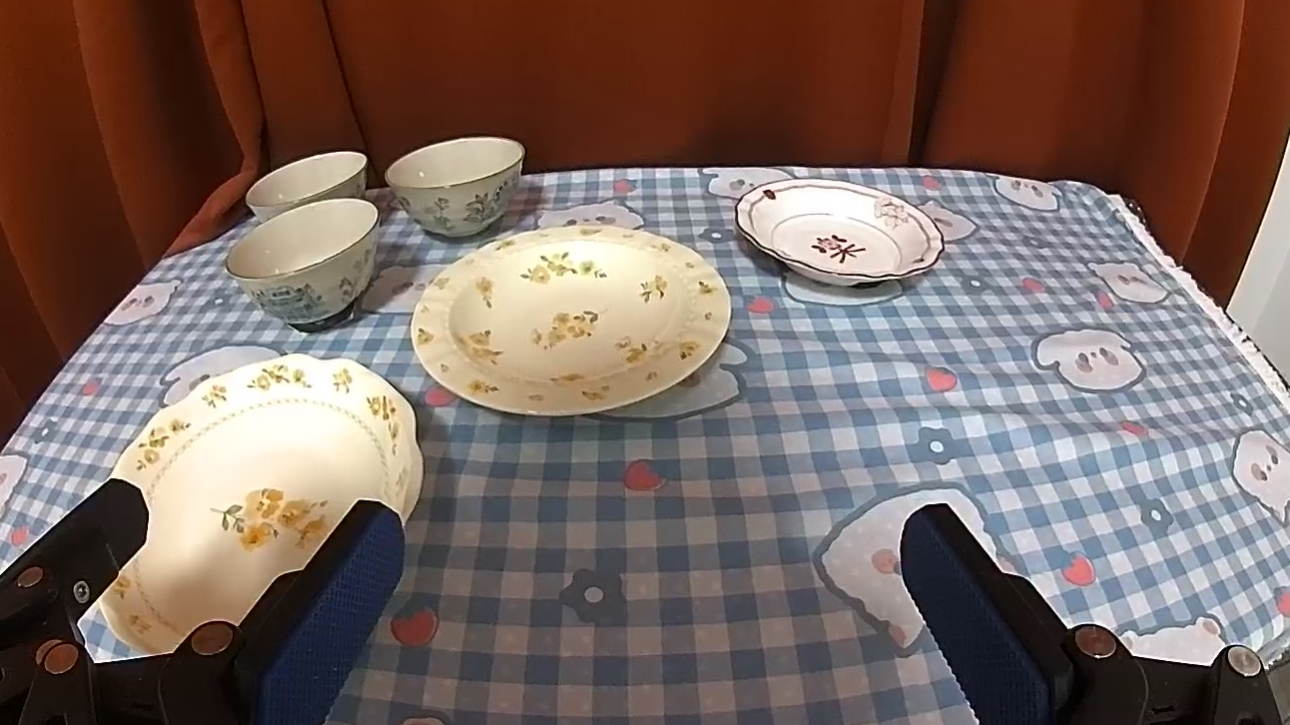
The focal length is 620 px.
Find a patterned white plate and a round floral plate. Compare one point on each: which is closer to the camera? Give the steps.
Patterned white plate: at (840, 234), depth ≈ 53.1 cm
Round floral plate: at (556, 320), depth ≈ 43.0 cm
Comparison: 43.0 < 53.1
Answer: round floral plate
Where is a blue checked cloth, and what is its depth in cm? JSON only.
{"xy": [651, 635], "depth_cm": 25.2}
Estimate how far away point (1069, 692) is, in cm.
5.5
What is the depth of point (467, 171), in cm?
56.4
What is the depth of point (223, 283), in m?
0.50
